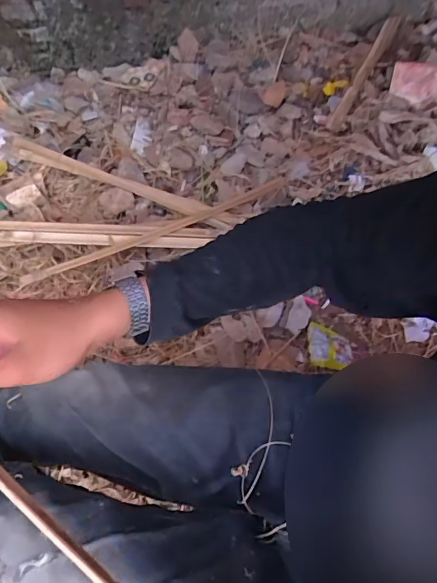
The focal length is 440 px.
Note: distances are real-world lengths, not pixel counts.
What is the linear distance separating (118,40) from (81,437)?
1.073m

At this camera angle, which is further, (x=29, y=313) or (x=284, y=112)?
(x=284, y=112)

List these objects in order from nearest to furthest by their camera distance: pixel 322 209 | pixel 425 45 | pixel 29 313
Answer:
pixel 29 313, pixel 322 209, pixel 425 45

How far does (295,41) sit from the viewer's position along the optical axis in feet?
4.168

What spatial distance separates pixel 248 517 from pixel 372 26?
4.957 ft

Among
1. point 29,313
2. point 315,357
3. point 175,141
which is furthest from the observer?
point 175,141

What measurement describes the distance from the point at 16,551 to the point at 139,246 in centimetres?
60.9

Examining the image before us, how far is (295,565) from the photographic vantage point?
429mm

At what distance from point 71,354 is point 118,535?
21.9cm

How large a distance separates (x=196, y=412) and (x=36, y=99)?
939mm

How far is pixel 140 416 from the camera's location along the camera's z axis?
1.813ft

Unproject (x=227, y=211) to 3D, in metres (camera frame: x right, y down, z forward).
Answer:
(0.020, -0.176, 0.969)

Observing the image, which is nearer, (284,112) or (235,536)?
(235,536)

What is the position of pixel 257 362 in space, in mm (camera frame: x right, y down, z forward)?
(73, 134, 840)

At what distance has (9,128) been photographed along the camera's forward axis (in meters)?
1.043

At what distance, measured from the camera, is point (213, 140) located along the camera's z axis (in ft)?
3.571

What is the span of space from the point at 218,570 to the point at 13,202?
31.96 inches

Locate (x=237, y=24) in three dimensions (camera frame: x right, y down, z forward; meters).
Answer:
(0.054, -0.775, 1.261)

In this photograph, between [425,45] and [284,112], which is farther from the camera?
[425,45]

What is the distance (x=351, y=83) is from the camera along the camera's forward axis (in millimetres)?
1194

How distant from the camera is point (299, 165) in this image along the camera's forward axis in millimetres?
1022

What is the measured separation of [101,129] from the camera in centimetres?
110.6

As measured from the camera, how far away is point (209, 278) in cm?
39.8
